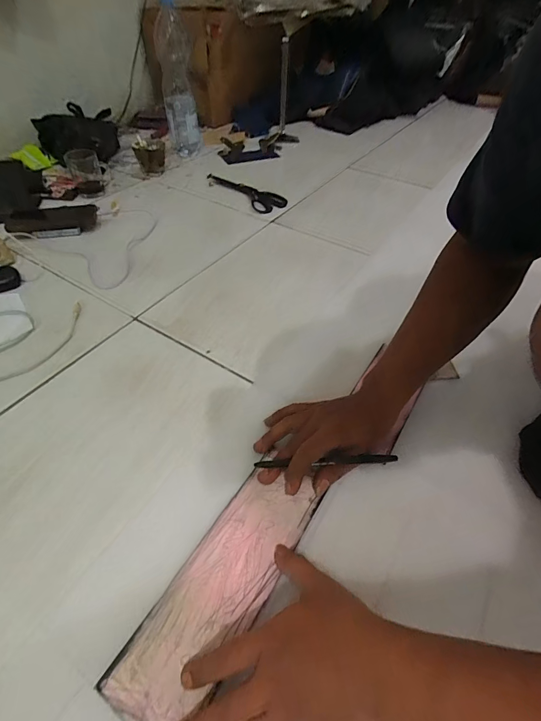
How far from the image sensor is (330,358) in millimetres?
500

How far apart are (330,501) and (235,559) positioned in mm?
113

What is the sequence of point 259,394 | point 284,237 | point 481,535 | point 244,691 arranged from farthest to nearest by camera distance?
point 284,237 > point 259,394 > point 481,535 > point 244,691

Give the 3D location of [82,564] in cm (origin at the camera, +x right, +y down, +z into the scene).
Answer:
(-17.7, 19.3, 33.2)

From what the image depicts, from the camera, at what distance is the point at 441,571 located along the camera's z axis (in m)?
0.33

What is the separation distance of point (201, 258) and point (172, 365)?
26.2cm

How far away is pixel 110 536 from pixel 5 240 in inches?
22.54

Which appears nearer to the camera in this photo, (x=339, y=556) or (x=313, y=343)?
(x=339, y=556)

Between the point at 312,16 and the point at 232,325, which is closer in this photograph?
the point at 232,325

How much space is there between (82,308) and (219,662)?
1.723 feet

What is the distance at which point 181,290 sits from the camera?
2.014 feet

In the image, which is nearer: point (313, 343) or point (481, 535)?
point (481, 535)

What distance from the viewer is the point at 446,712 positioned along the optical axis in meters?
0.19

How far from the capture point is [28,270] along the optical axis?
639mm

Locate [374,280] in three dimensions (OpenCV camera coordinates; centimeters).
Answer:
(18.5, -14.2, 62.2)

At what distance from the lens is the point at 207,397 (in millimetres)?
466

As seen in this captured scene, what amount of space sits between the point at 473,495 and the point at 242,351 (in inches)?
13.21

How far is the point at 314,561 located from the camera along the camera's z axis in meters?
0.34

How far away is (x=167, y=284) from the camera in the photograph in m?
0.62

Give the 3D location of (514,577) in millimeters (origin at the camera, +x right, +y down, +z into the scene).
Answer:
(225, 201, 324)

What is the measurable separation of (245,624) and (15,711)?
179mm

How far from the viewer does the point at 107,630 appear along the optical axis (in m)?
0.30

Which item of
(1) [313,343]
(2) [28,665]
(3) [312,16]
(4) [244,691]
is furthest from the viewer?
(3) [312,16]
